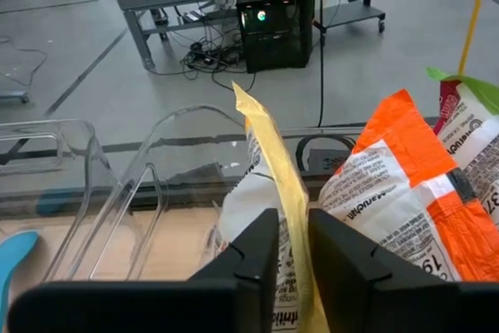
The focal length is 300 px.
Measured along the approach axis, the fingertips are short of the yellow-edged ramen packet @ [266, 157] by 0.6 inches.
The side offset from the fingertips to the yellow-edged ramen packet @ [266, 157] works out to 0.4 inches left.
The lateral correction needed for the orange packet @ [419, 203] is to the right.
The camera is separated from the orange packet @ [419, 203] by 4.0 inches.
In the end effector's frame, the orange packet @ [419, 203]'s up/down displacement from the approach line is 0.4 inches up.
